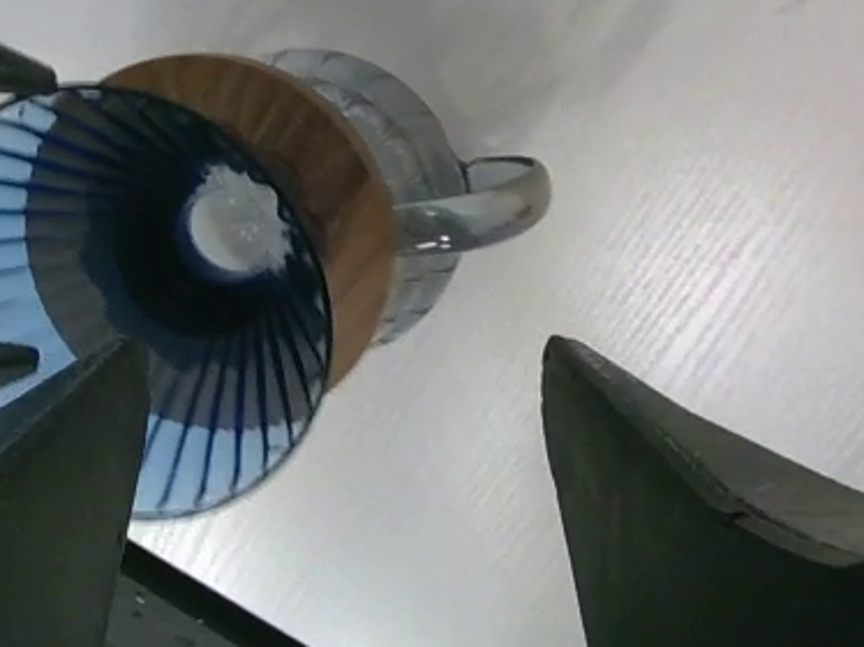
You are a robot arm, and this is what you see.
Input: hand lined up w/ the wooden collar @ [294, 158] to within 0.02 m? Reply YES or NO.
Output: NO
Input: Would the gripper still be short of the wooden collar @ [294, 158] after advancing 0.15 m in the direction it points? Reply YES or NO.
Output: NO
